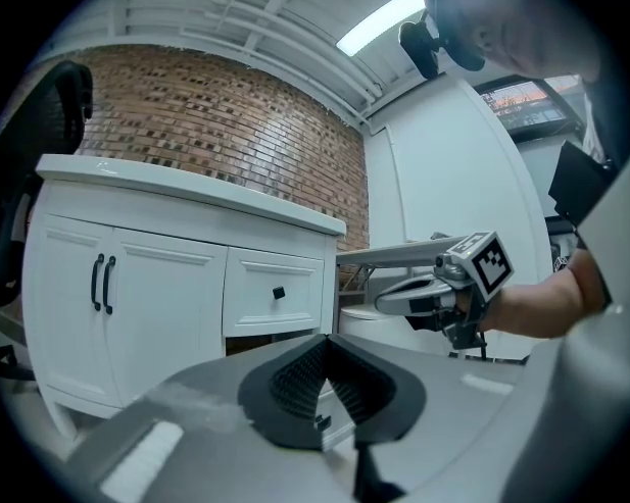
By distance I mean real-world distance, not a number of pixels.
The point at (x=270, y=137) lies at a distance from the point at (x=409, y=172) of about 1185 mm.
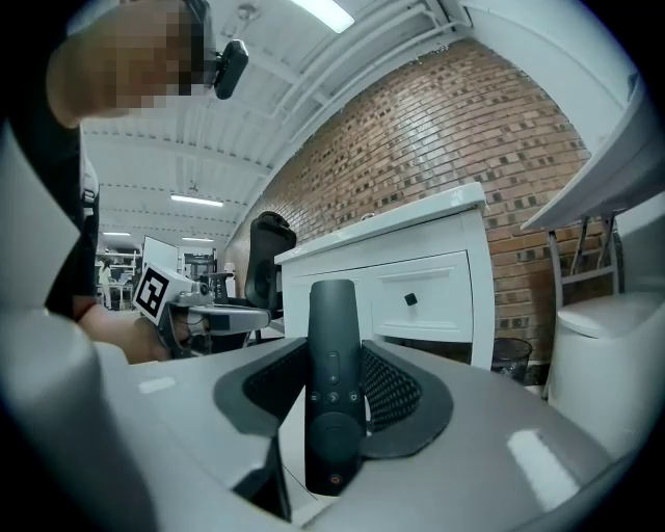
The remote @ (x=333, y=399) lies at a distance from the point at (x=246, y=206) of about 4492 mm.
